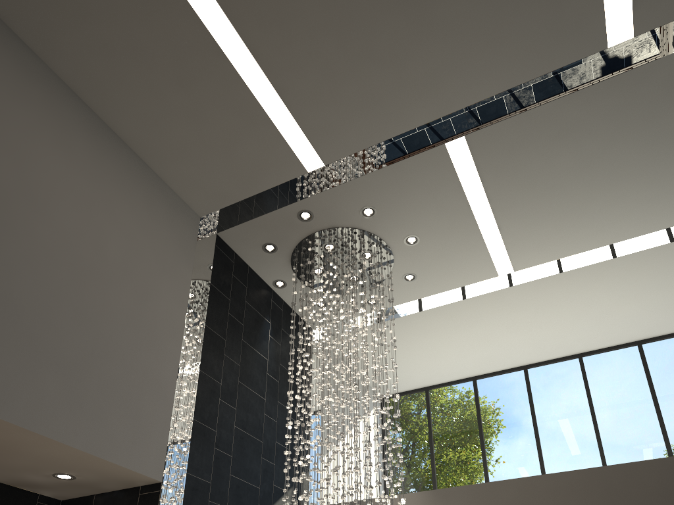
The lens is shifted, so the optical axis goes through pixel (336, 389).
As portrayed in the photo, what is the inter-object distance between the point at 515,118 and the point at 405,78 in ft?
3.79

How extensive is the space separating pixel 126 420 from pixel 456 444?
6124 mm

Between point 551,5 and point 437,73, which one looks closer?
point 551,5

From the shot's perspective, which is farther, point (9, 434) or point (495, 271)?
point (495, 271)

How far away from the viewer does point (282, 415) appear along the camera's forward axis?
723 centimetres

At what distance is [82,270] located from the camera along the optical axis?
4.75m

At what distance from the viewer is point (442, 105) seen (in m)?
5.22

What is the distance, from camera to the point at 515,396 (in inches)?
372

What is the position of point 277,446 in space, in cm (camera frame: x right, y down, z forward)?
(-73, 70, 696)

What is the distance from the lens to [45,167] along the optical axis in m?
4.62

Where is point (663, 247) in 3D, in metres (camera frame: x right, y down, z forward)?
(3.99, -1.73, 6.95)

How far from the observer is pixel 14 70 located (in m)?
4.54

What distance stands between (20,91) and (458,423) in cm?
755

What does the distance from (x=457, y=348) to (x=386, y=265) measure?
2707 mm

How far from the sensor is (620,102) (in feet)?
17.0

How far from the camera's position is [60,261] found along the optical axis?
456 cm

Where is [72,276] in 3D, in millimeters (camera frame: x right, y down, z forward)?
(-2162, -919, 4643)

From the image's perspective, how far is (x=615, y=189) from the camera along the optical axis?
6115 mm

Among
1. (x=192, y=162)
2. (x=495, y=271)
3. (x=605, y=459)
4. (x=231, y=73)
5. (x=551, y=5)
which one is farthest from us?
(x=605, y=459)

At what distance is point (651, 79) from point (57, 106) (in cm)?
518

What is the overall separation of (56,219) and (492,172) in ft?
13.8

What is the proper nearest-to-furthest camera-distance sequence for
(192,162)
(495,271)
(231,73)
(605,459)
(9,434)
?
(9,434), (231,73), (192,162), (495,271), (605,459)

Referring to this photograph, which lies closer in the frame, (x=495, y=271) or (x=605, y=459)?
(x=495, y=271)
